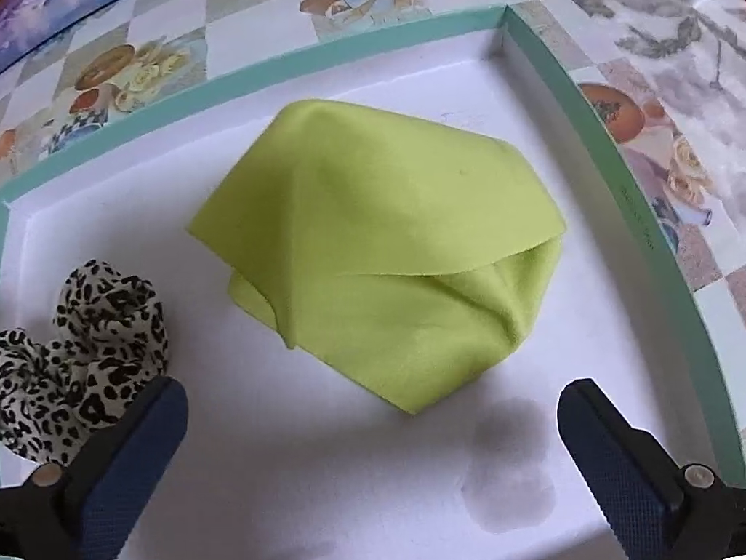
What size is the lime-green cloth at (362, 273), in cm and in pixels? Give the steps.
Actual size ≈ 9.6 cm
Edge pixels: (300, 349), (476, 134)
Apparent size = sqrt((476 - 300)^2 + (349 - 134)^2) = 278 px
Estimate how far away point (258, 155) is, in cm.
9.4
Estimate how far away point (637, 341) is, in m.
0.139
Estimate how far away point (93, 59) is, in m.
0.268
